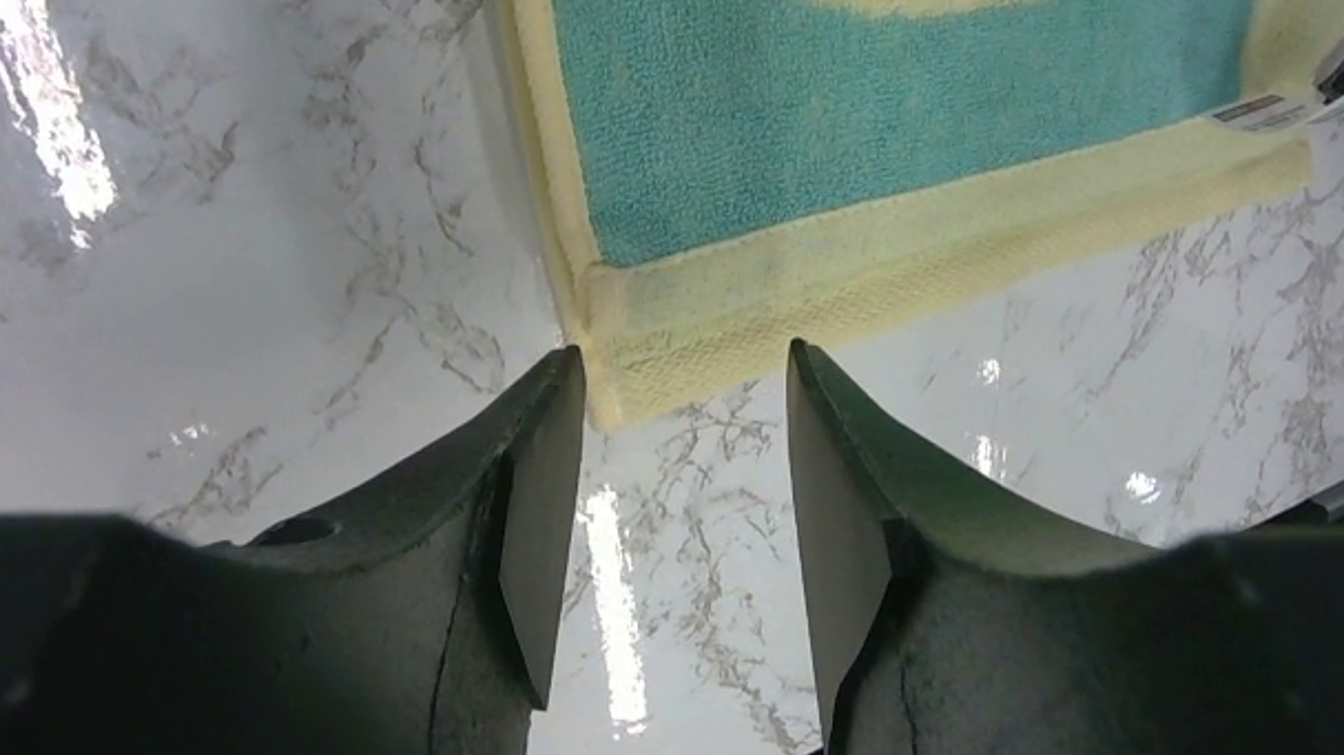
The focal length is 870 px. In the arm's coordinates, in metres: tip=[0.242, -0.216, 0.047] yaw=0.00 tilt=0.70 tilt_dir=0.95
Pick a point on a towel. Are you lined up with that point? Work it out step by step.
Towel: at (882, 12)
Going straight down, the gripper lands at: (619, 312)
Error right in the picture: about 0.063 m
Error up in the picture: about 0.055 m
Picture right, in the arm's axes = (cos(yaw), sin(yaw)) = (cos(0.00), sin(0.00)) = (1.000, 0.000)
Picture up, in the arm's axes = (-sin(yaw), cos(yaw)) = (0.000, 1.000)
Move = error right * picture right + error up * picture up = 0.063 * (1.000, 0.000) + 0.055 * (0.000, 1.000) = (0.063, 0.055) m
Target = tip + move = (0.242, -0.216) + (0.063, 0.055) = (0.305, -0.161) m
Length of the move = sqrt(0.063^2 + 0.055^2) = 0.084 m
Lined up (within 0.02 m)? 0.084 >= 0.02, so no
